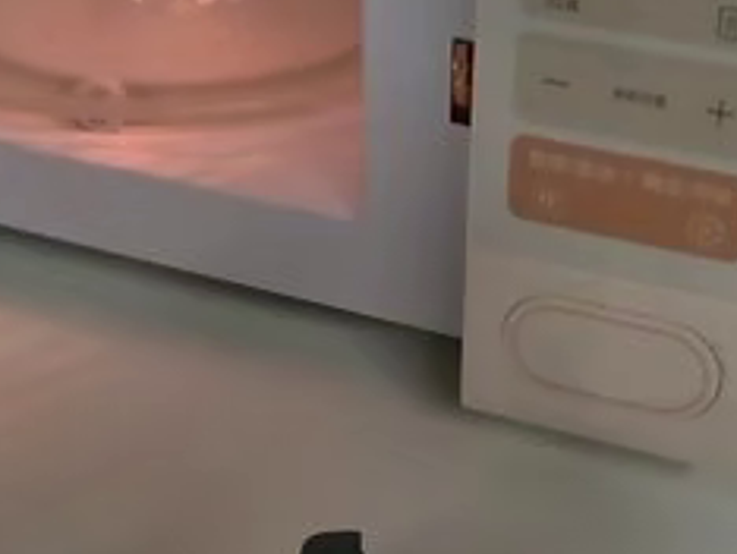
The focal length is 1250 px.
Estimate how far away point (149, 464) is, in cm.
32.9
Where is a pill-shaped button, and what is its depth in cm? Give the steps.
Pixel: (612, 363)
Edges: (501, 328), (721, 383)
Size in the image = sqrt((721 - 501)^2 + (383 - 328)^2) = 227 px
True size ≈ 5.8 cm
Depth = focal length * true size / size in the image = 1250 * 5.8 / 227 = 31.9 cm
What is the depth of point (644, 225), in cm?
29.5
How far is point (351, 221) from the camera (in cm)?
34.7
